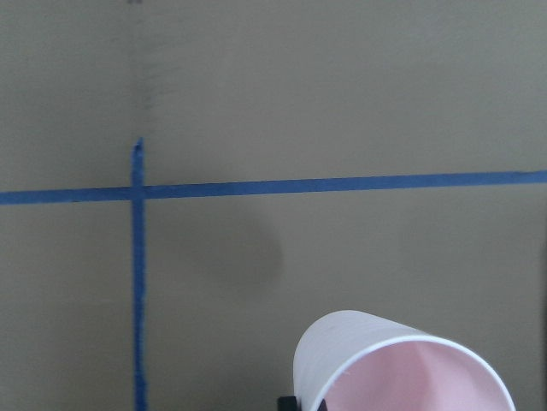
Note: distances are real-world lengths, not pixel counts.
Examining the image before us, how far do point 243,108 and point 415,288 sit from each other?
0.195 m

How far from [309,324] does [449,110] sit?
0.201m

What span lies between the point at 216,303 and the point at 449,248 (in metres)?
0.187

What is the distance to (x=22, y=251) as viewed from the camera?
301 mm

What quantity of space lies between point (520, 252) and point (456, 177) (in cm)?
7.9

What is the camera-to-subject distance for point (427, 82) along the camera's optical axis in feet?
1.031

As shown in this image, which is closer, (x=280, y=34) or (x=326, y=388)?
(x=326, y=388)

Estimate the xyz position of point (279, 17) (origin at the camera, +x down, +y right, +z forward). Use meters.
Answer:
(-0.148, 0.004, 0.310)

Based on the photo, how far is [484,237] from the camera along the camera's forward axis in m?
0.315

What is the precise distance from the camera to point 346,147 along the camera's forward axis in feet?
1.022

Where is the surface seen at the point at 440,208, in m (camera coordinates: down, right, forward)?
(0.001, 0.131, 0.314)

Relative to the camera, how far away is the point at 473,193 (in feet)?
1.032

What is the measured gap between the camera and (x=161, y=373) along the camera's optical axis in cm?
30.4

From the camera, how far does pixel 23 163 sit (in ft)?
0.988

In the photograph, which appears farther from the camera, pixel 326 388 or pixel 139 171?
pixel 139 171

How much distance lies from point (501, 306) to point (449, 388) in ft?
0.463

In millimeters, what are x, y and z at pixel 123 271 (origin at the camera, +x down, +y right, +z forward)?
(48, -115, 304)

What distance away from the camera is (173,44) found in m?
0.307

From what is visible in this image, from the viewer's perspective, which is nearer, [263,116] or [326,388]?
[326,388]

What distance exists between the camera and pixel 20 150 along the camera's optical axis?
30.1 centimetres

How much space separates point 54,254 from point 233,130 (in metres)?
0.166
